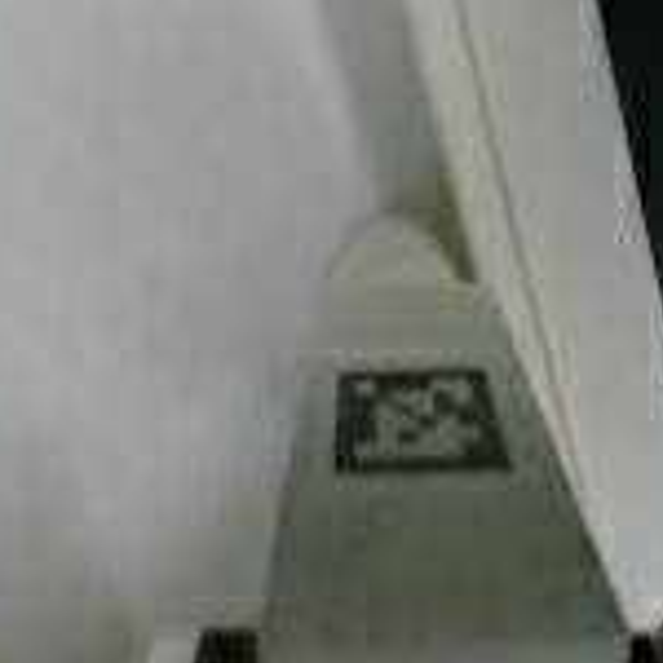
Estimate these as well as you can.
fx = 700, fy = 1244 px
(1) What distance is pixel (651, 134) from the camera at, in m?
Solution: 0.14 m
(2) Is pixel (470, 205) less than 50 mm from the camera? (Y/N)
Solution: N
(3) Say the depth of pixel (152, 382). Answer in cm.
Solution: 15 cm
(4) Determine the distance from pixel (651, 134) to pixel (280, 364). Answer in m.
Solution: 0.08 m
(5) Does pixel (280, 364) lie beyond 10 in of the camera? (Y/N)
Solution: N
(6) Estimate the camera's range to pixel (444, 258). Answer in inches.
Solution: 5 in
